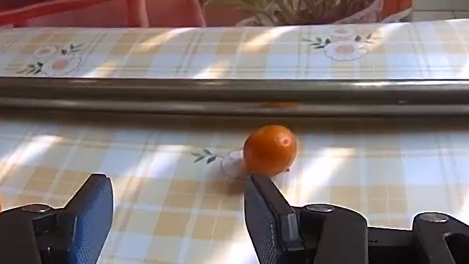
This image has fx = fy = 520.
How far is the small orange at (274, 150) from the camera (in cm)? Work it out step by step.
True size ≈ 3.4 cm
Edges: (244, 144), (295, 155)
Size in pixels = √((295 - 244)² + (155 - 144)²) = 52 px
Distance = focal length · true size / size in pixels = 520 · 3.4 / 52 = 34.0 cm
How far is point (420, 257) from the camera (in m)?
0.076
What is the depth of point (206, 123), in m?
0.393
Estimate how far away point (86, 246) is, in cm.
10.1
